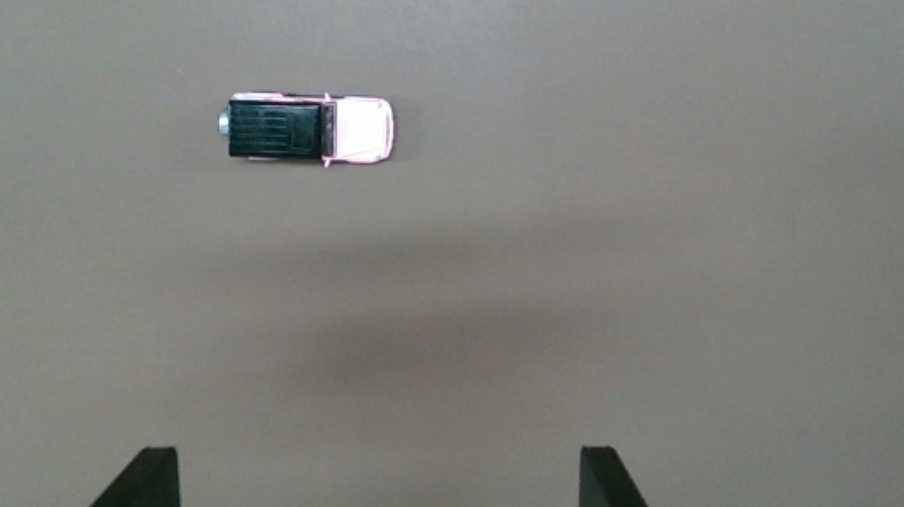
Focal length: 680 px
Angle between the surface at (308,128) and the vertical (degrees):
82°
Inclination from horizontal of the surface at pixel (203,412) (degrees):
0°
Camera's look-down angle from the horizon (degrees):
76°
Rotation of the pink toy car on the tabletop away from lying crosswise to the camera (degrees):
4°
